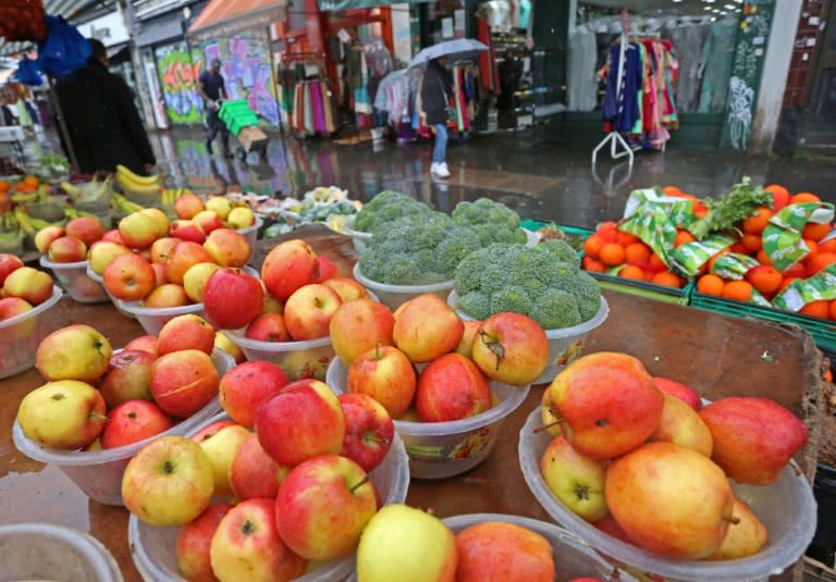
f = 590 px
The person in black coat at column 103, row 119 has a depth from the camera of 4.0 metres.
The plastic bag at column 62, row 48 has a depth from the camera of 3.7 metres.
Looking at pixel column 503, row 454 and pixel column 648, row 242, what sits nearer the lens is pixel column 503, row 454.
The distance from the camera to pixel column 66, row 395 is 1.2 metres.
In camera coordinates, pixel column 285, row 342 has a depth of 1.4 metres.
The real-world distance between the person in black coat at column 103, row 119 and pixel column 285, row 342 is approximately 3.4 metres.
